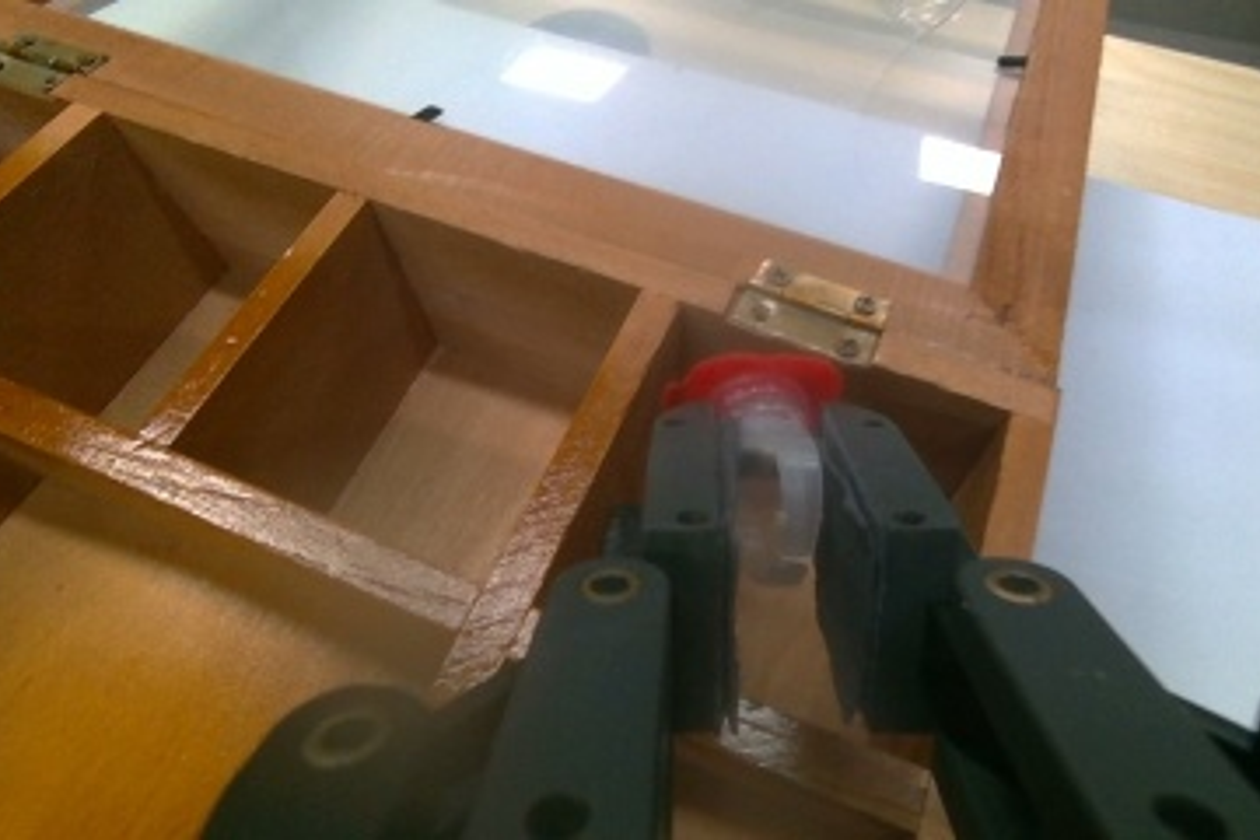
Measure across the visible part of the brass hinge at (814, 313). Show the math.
Physical span ≈ 2.5 cm
Endpoints: (739, 288), (878, 334)
Span in the image = √((878 − 739)² + (334 − 288)²) = 146 px
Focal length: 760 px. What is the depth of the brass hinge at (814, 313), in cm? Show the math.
Depth = focal length × physical span ÷ span in the image = 760 × 2.5 ÷ 146 = 13.0 cm
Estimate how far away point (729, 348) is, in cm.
13.4
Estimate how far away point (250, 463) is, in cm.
13.4
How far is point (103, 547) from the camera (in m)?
0.16
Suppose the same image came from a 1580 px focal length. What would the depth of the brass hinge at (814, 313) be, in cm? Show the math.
Depth = focal length × physical span ÷ span in the image = 1580 × 2.5 ÷ 146 = 27.1 cm
